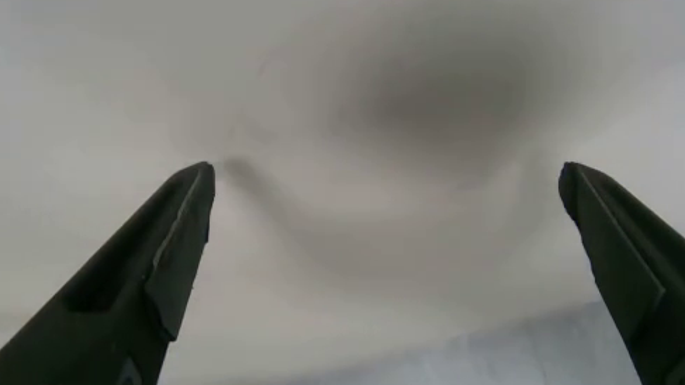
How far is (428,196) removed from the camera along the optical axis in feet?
0.589

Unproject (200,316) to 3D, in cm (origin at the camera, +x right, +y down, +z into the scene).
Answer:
(-8.4, 7.4, 27.9)

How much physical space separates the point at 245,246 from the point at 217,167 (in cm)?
6.2

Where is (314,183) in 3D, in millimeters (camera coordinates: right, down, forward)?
(-10, -3, 160)

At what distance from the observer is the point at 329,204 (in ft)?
0.573

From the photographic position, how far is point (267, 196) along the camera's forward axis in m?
0.164

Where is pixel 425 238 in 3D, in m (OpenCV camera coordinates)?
(0.039, 0.021, 0.217)

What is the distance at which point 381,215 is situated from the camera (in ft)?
0.621

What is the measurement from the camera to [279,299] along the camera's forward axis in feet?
0.879

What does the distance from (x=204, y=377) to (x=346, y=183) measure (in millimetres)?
354

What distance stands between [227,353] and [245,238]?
0.211m

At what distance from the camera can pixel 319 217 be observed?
183mm

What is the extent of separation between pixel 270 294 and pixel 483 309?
20.3 cm

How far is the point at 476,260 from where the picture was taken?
0.260 m

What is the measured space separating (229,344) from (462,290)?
0.174 m

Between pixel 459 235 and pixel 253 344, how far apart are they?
0.675ft

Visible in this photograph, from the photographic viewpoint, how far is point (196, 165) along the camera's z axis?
13.5 centimetres

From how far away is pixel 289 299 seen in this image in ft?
0.887

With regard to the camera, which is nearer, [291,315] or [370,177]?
[370,177]
